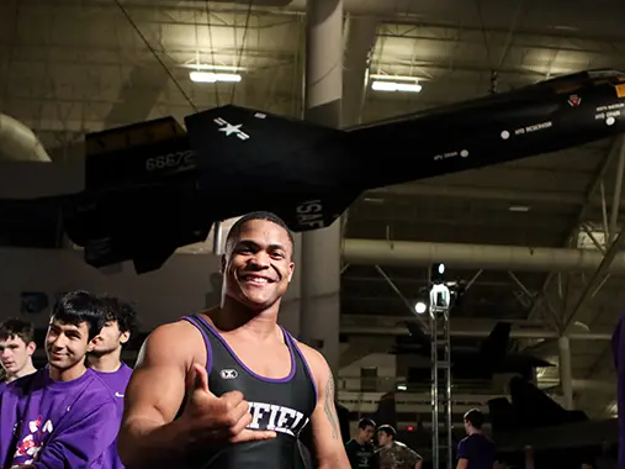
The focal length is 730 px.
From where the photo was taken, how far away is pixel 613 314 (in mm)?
23381

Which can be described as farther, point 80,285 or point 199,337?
point 80,285

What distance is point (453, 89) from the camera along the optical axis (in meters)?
17.5

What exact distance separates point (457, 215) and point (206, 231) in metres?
12.3

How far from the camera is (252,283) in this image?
6.72ft

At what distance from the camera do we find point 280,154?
979 centimetres

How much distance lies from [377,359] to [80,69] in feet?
41.1

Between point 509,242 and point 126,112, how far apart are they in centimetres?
1160

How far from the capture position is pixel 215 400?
5.06ft

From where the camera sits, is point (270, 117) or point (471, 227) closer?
point (270, 117)

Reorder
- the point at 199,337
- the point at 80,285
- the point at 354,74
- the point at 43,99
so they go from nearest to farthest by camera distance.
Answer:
the point at 199,337, the point at 80,285, the point at 354,74, the point at 43,99

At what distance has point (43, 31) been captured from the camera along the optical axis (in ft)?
54.2

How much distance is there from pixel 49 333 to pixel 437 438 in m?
6.81

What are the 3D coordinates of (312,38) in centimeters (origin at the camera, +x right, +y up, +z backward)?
(1, 290, -1102)

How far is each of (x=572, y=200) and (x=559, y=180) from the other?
2.37 ft

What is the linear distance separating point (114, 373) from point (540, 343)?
2382 cm

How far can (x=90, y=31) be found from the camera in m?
16.5

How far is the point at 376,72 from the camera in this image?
16741mm

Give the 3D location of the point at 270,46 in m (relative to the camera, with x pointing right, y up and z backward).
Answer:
(-0.92, 4.19, -16.57)

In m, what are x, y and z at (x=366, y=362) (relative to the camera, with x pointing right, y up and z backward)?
(1.78, -4.17, -23.55)

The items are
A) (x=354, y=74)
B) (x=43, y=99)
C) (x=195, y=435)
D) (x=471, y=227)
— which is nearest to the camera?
(x=195, y=435)

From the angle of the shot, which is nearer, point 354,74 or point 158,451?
point 158,451

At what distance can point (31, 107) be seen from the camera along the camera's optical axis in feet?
59.4
